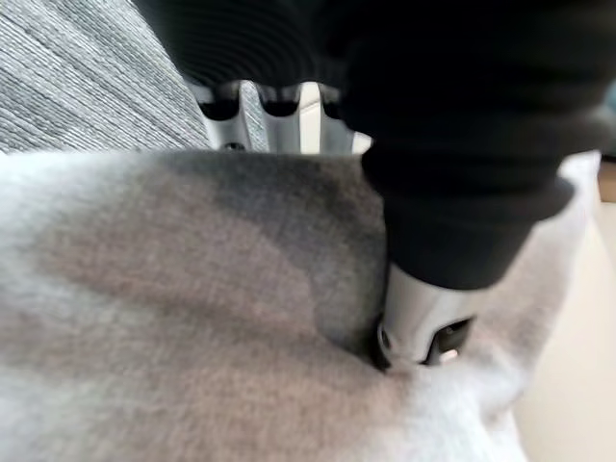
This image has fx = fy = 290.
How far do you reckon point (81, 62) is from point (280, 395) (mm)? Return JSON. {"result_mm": 563}
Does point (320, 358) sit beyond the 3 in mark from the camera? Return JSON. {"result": true}
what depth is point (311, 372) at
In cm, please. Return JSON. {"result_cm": 12.3}
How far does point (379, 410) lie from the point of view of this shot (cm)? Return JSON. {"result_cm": 11.0}
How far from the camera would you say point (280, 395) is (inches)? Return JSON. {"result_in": 4.7}
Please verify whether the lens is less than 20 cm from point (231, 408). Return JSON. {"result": true}
